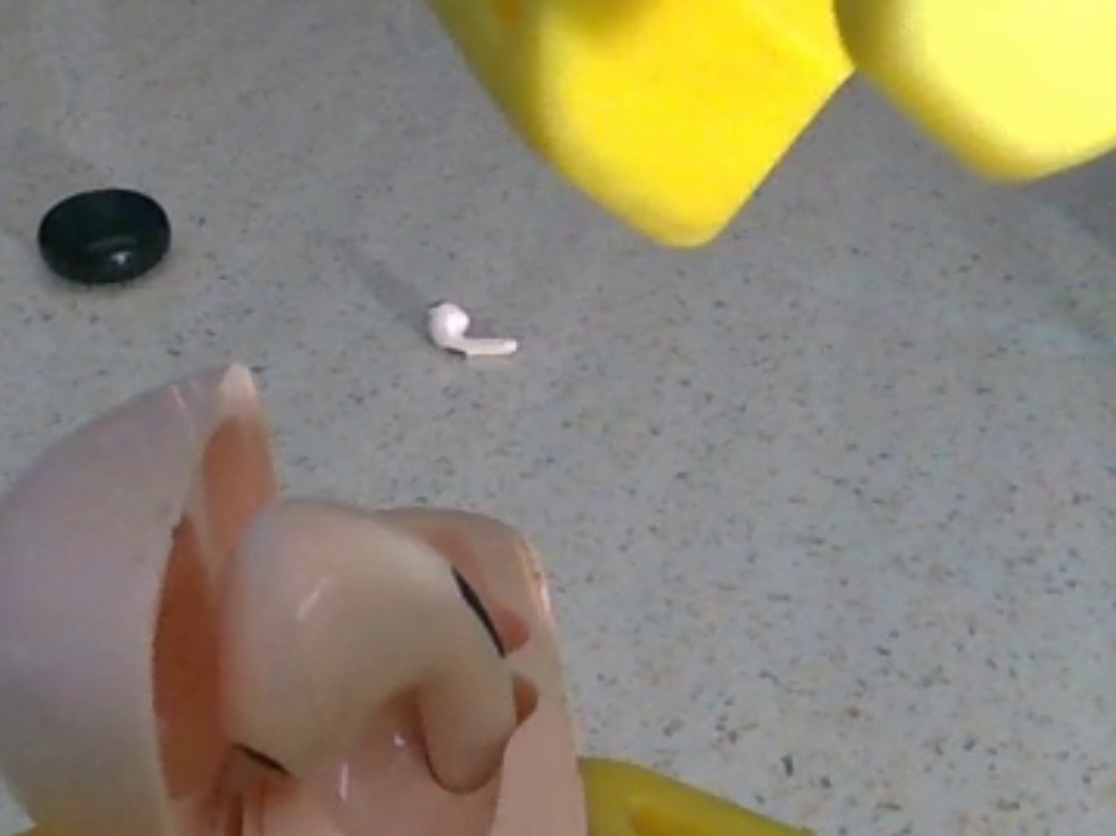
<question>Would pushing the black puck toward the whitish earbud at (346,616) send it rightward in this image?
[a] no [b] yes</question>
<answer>[b] yes</answer>
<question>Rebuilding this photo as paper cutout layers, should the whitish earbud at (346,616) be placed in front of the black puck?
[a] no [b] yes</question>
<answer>[b] yes</answer>
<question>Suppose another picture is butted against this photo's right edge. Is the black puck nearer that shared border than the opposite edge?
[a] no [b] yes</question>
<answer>[a] no</answer>
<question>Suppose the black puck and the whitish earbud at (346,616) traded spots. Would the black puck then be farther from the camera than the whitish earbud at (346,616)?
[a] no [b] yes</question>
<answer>[a] no</answer>
